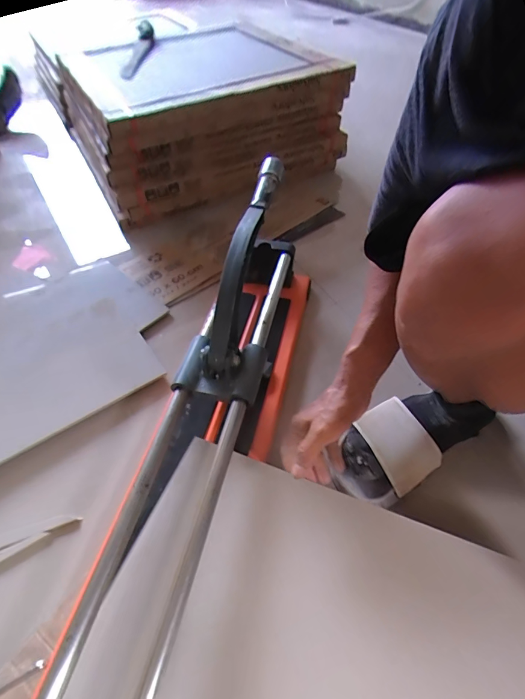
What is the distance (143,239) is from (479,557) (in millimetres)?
798

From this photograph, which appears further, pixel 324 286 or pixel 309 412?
pixel 324 286

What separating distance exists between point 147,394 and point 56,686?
0.357 meters

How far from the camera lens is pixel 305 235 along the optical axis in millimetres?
853

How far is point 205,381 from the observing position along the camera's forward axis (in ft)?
1.646

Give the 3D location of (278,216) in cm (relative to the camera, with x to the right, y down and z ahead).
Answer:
(3.7, -30.9, 87.8)

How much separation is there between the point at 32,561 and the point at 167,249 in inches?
23.87

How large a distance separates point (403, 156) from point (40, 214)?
97.5cm

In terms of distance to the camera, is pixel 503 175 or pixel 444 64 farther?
pixel 444 64

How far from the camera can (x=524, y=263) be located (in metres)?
0.192

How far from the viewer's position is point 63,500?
0.499 metres

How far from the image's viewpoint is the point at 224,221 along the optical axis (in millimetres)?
902

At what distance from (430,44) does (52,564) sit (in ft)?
2.038

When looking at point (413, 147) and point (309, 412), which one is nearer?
point (413, 147)

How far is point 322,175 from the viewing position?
1.002 m

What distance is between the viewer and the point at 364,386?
16.89 inches

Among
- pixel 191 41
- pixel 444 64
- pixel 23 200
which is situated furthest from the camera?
pixel 191 41

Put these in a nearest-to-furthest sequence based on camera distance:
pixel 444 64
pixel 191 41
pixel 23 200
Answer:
pixel 444 64 → pixel 23 200 → pixel 191 41

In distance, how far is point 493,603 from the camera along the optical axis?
15.72 inches

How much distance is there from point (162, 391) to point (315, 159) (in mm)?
716

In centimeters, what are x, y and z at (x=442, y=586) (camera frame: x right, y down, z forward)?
(19.7, 26.0, 41.4)

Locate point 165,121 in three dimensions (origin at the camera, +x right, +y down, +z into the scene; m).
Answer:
(-0.204, -0.481, 0.799)

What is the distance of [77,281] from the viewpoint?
2.349 ft
